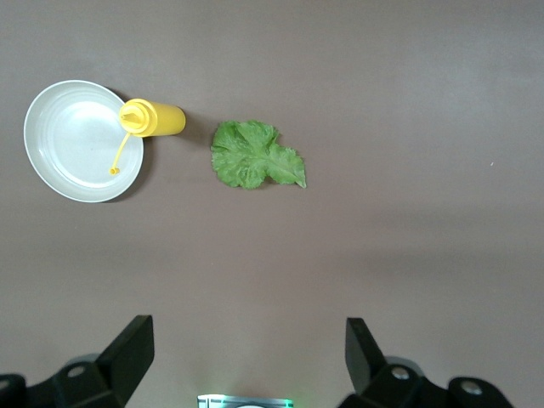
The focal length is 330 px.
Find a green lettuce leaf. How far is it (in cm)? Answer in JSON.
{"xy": [248, 156], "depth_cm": 54.7}
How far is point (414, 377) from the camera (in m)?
0.10
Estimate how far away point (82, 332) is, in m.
0.65
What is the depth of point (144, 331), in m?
0.14
